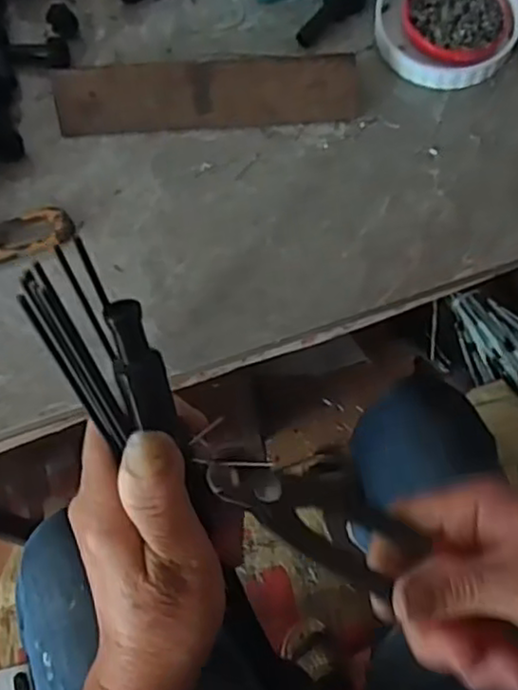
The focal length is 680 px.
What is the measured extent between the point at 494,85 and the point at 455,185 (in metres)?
0.078

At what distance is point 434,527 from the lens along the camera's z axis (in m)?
0.287

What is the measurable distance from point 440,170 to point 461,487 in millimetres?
218

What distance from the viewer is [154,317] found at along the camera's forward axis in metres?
0.393

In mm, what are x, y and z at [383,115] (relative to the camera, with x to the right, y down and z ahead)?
(79, -142, 440)

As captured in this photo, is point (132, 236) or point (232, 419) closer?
point (132, 236)

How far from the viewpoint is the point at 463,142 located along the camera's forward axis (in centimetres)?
42.9

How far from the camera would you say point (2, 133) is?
45.0 cm

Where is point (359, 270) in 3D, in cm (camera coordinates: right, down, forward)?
(5.8, -4.2, 39.7)

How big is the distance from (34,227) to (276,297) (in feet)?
0.489

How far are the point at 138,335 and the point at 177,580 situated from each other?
0.095 metres

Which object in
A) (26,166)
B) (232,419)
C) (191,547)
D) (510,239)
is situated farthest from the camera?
(232,419)

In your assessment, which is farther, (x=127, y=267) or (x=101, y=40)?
(x=101, y=40)

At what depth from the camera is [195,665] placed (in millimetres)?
266

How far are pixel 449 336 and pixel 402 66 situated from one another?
0.804m

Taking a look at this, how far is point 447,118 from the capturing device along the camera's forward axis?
0.437 m

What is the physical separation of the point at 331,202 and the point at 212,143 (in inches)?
3.37

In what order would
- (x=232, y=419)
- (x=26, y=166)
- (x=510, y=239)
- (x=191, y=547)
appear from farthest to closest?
(x=232, y=419) > (x=26, y=166) > (x=510, y=239) > (x=191, y=547)

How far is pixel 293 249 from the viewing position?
1.323 ft

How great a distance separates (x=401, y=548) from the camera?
282 millimetres

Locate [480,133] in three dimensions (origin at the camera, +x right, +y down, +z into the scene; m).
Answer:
(0.138, -0.130, 0.433)

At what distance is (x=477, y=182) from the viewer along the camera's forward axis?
41.8 centimetres
